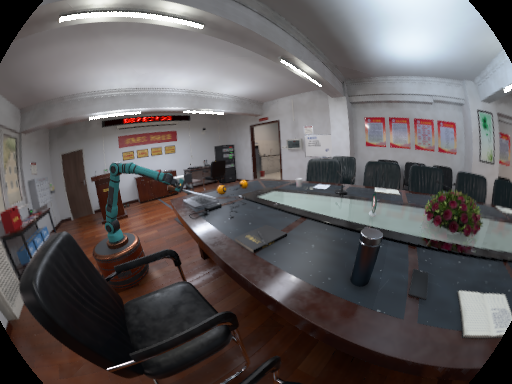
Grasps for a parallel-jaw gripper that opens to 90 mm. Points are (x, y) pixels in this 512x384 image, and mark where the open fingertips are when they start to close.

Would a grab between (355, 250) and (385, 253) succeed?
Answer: No

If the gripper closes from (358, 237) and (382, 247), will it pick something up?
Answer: Yes

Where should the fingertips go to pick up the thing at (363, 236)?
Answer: [[356, 239], [383, 245]]

